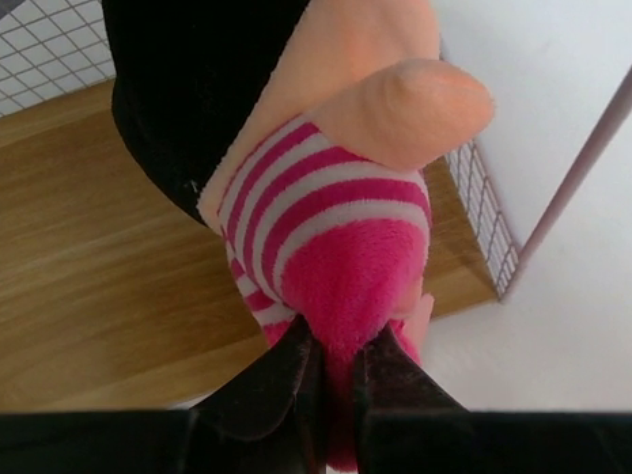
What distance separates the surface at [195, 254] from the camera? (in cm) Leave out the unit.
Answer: 27.1
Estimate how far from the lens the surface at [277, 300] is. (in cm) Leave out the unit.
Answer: 13.0
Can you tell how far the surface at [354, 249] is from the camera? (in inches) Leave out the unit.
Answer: 4.5
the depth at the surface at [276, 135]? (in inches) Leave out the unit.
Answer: 5.1
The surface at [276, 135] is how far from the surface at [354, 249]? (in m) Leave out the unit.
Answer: 0.036
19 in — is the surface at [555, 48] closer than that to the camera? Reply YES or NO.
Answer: YES
